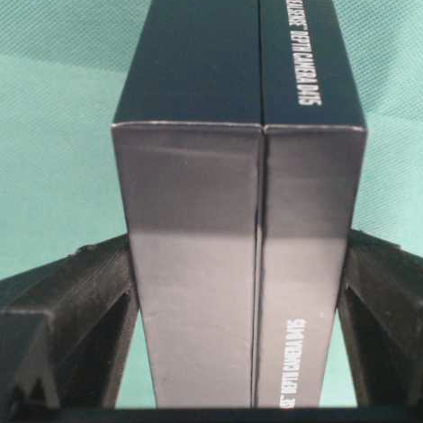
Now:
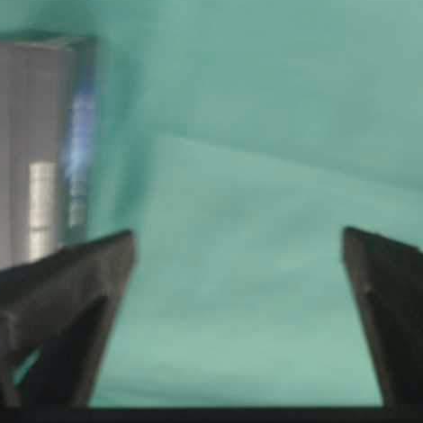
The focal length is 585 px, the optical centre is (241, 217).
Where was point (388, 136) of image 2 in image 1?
out of view
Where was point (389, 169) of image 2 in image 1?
out of view
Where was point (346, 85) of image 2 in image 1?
out of view
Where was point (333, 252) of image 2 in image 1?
out of view
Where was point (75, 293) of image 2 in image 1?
on the gripper
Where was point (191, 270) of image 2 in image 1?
out of view
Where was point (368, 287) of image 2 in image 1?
on the gripper
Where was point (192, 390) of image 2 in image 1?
out of view
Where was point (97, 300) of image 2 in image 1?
on the gripper
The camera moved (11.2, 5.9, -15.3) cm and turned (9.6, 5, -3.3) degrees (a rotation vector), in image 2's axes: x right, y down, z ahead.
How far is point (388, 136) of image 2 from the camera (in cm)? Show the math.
In image 1: out of view, so can't triangulate
Depth ≈ 39.6 cm
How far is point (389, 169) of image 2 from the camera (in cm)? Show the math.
In image 1: out of view, so can't triangulate
Depth ≈ 40.4 cm
